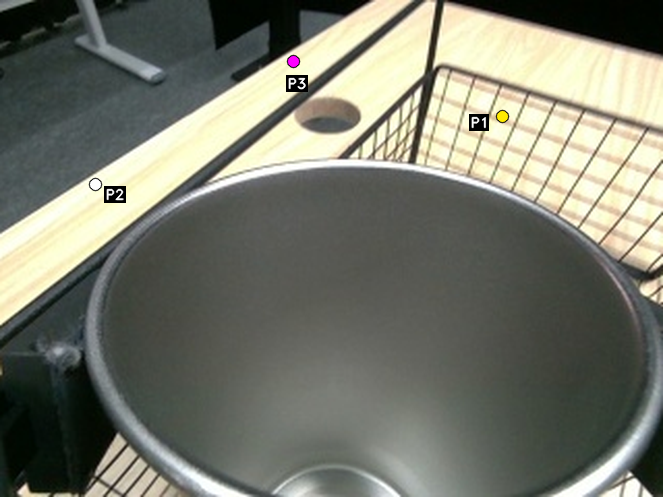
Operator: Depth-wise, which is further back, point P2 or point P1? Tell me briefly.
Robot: point P1
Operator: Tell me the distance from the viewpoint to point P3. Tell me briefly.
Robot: It's 40.3 cm away.
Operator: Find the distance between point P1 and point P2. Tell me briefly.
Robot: approx 29.9 cm
